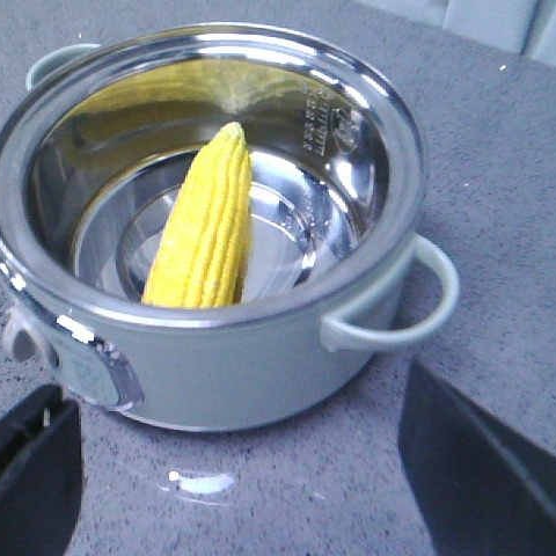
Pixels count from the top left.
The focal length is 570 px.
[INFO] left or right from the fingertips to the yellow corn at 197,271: Left.
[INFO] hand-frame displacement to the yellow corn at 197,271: Left by 0.020 m, down by 0.042 m and forward by 0.192 m.
